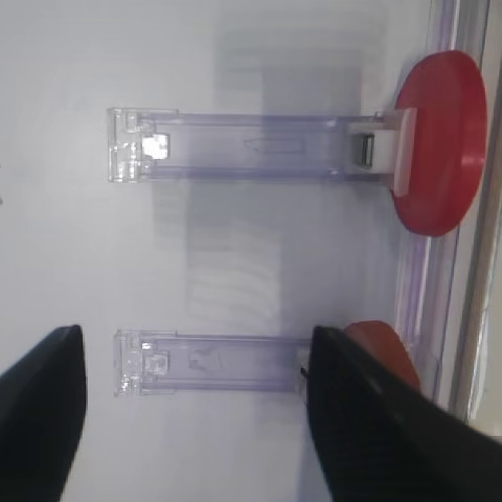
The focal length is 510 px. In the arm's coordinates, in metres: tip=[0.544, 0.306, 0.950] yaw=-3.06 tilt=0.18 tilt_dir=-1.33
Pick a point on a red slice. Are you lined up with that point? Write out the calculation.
Red slice: at (441, 141)
Going straight down, the gripper lands at: (202, 220)
Gap right in the image ≈ 0.097 m
Gap up in the image ≈ 0.043 m
Image right, in the arm's axes = (cos(yaw), sin(yaw)) = (cos(-3.06), sin(-3.06)) = (-0.997, -0.082)
Image up, in the arm's axes = (-sin(yaw), cos(yaw)) = (0.082, -0.997)
Move = gap right × image right + gap up × image up = 0.097 × (-0.997, -0.082) + 0.043 × (0.082, -0.997) = (-0.093, -0.051) m
New position = tip + move = (0.544, 0.306) + (-0.093, -0.051) = (0.451, 0.255) m
Length of the move = √((-0.093)² + (-0.051)²) = 0.106 m
Lined up (within 0.02 m)? 0.106 ≥ 0.02, so no
